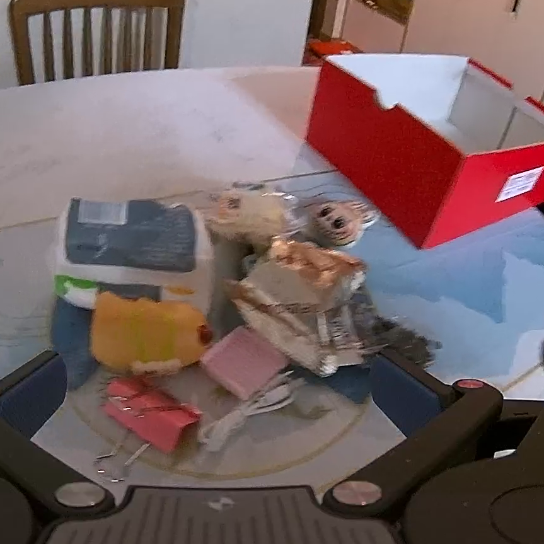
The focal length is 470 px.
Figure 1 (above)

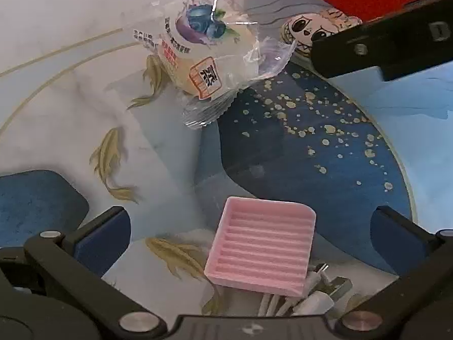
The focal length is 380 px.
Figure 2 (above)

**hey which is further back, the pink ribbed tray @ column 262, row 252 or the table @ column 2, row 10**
table

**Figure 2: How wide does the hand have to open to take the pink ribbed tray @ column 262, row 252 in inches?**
1.7

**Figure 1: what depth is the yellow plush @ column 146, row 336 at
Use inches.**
11.0

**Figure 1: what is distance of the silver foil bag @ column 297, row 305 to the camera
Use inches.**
11.8

